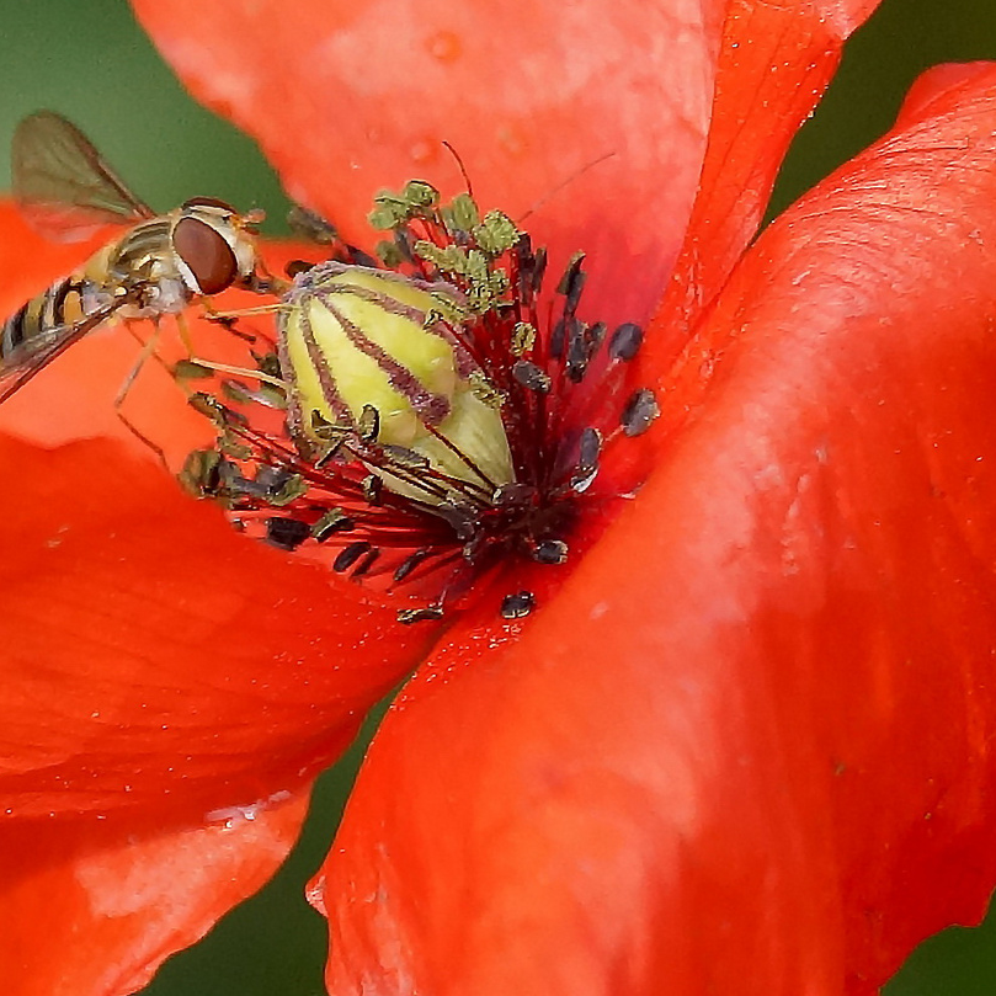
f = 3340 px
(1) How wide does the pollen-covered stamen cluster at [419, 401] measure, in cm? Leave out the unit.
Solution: 1.5
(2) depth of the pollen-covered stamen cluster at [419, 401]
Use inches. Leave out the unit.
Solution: 4.0
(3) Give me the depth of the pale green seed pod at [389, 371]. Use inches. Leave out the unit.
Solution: 4.0
